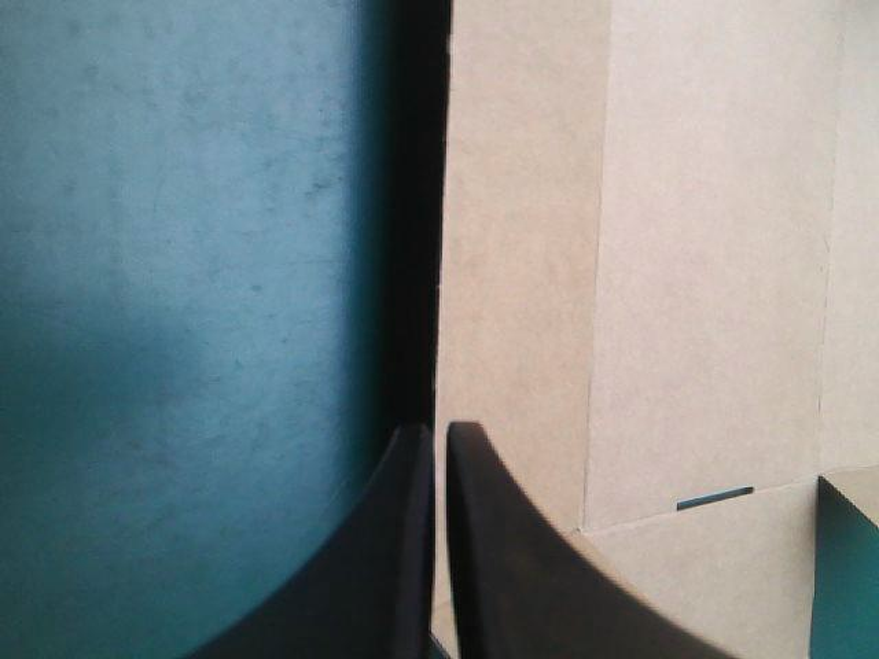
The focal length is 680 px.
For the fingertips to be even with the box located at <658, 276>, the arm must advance 18.4 cm.
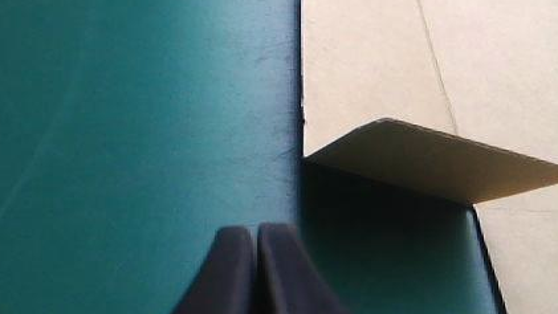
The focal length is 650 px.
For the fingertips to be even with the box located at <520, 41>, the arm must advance 35.3 cm.
